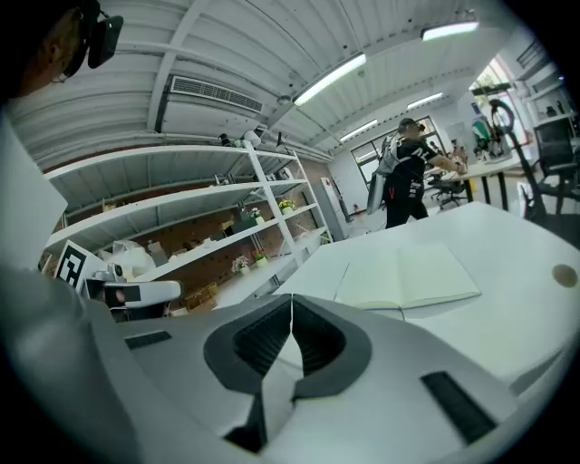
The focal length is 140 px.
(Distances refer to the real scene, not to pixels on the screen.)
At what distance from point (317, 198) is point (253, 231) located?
2180 millimetres

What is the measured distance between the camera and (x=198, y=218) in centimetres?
141.3

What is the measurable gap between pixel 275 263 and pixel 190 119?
202.2 centimetres

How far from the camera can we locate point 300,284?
1.467 ft

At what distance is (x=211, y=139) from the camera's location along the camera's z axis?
1.608 metres

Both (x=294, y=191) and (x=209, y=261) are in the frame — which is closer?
(x=209, y=261)

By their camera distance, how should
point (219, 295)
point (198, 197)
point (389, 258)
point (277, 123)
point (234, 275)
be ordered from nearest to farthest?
point (389, 258) → point (198, 197) → point (219, 295) → point (234, 275) → point (277, 123)

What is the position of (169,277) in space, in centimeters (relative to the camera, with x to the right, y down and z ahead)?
(-119.8, 48.6, 103.6)

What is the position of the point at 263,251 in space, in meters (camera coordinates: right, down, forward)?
(-0.297, 0.247, 1.426)

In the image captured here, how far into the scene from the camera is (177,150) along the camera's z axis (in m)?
0.807

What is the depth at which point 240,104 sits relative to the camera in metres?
1.365

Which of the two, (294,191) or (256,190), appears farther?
(294,191)

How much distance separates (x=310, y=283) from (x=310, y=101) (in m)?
3.148

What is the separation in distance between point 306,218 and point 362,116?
314.3cm

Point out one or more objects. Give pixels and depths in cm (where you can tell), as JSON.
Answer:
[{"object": "person", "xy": [408, 173]}, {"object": "notebook", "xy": [408, 275], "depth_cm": 24.2}]

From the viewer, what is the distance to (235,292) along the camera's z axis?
1.028 metres

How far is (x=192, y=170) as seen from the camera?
4.006 ft

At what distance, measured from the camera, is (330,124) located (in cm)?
316.4
